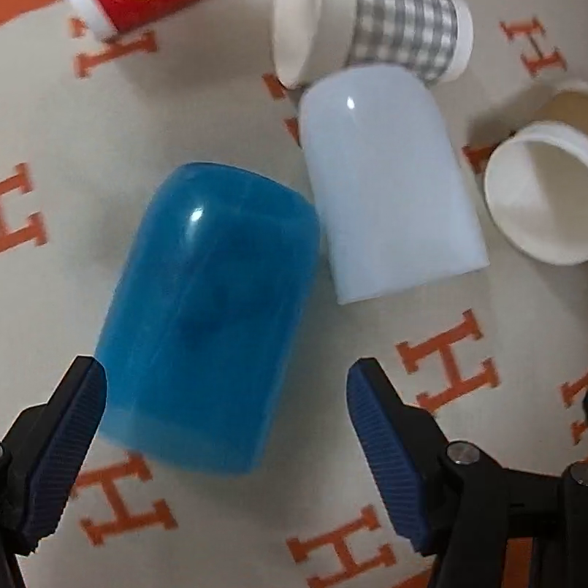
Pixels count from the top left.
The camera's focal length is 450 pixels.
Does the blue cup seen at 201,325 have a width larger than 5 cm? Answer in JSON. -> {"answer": true}
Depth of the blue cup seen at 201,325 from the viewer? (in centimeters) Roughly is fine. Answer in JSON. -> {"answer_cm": 15}
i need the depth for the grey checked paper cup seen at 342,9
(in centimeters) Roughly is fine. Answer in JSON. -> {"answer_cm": 16}
